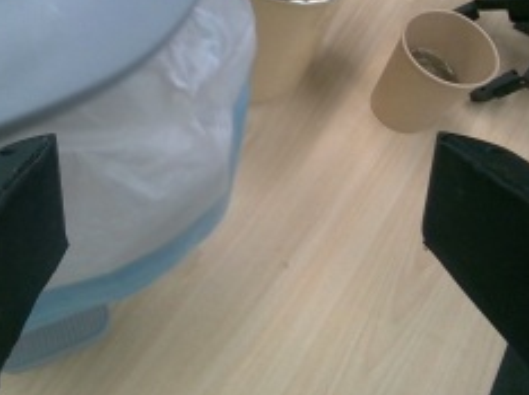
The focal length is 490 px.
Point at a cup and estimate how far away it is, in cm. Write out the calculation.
Pixel: (444, 57)
Edge pixels: (398, 42), (459, 103)
Size in the image = √((459 − 398)² + (103 − 42)²) = 86 px
True size ≈ 6.5 cm
Distance = focal length × true size ÷ size in the image = 490 × 6.5 ÷ 86 = 37.0 cm
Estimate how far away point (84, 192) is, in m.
0.128
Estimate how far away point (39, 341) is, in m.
0.270
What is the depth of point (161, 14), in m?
0.120
